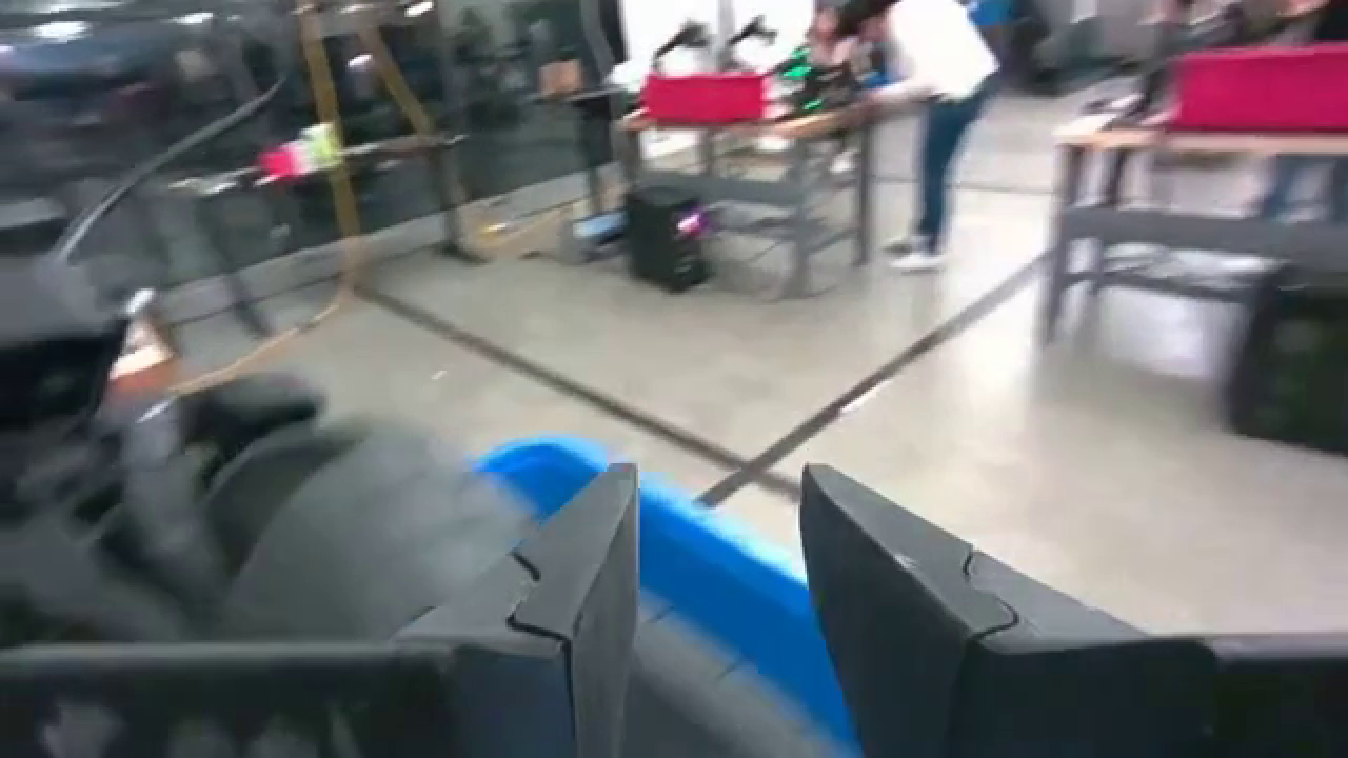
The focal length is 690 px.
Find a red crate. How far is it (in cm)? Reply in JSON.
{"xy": [1260, 87], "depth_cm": 194.5}
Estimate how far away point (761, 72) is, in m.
3.219
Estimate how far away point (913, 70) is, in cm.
299.1
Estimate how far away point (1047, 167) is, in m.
5.004
